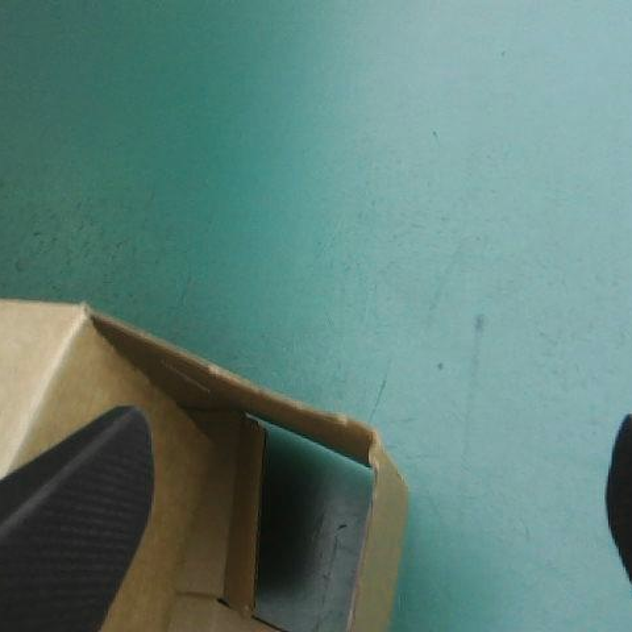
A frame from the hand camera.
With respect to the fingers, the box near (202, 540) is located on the left.
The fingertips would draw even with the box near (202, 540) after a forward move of 183 mm.
